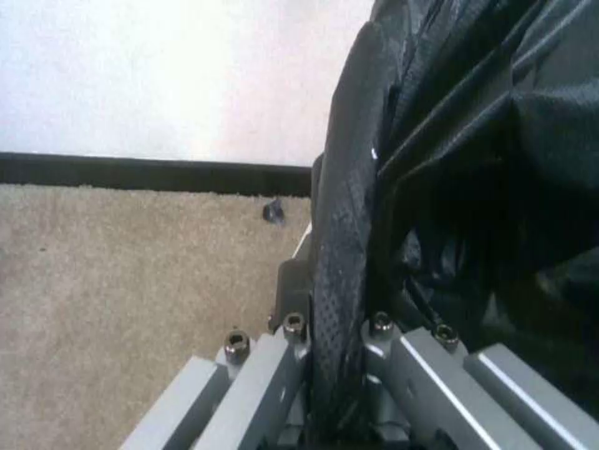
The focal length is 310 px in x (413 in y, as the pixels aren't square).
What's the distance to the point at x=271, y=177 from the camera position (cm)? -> 55.5 cm from the camera.
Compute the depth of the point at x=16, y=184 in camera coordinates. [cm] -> It's 53.6 cm away.
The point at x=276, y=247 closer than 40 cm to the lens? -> no
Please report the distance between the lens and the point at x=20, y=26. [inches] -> The camera is 14.9 in from the point at x=20, y=26.
